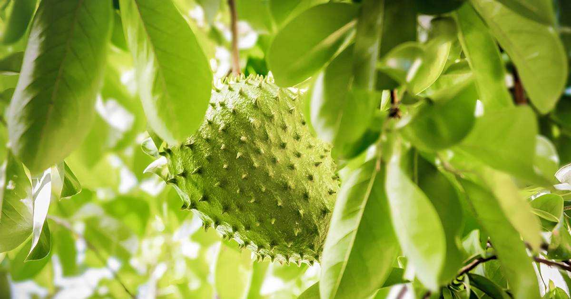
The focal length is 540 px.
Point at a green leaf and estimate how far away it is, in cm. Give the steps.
Pixel: (409, 225)
Edges: (392, 154), (437, 287)
Size in pixels = sqrt((437 - 392)**2 + (287 - 154)**2) = 140 px
Physical size ~ 11.0 cm
Depth = focal length * physical size / size in pixels = 540 * 11.0 / 140 = 42.4 cm
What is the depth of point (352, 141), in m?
0.488
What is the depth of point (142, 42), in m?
0.576
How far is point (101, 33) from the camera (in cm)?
56.6
